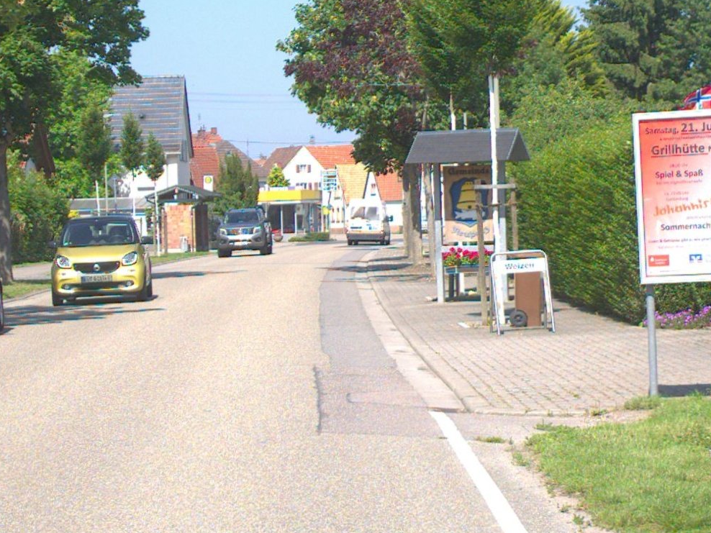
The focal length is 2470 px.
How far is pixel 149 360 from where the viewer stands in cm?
2540

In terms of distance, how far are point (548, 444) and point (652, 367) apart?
6426 mm

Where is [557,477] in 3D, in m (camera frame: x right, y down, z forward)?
(1.17, 1.22, 14.32)

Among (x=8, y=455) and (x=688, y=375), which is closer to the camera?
(x=8, y=455)

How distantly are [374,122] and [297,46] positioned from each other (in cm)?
399

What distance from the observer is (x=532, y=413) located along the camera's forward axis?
1836 cm

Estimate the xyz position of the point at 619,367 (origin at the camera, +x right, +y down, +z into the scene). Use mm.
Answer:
(2432, 926, 22769)

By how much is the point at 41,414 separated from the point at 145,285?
24592mm

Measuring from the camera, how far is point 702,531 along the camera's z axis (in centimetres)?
1167

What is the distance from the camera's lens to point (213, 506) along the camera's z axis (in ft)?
42.4

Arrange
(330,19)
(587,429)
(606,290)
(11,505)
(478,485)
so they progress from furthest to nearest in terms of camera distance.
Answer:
(330,19) > (606,290) > (587,429) > (478,485) > (11,505)

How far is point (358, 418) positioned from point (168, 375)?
5071 millimetres

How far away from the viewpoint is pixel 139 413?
18595 millimetres

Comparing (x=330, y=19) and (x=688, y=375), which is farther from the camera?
(x=330, y=19)

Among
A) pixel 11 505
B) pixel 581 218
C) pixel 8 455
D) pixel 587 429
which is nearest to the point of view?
pixel 11 505

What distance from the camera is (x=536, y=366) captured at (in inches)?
931

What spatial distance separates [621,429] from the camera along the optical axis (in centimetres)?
1600

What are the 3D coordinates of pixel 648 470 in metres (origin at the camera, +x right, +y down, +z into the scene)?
(1.64, 1.13, 13.82)

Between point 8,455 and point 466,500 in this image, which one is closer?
point 466,500

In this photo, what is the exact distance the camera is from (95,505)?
42.5ft

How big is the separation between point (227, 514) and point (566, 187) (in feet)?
83.5

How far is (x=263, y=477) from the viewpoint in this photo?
1425 centimetres

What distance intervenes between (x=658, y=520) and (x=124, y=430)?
6165 millimetres
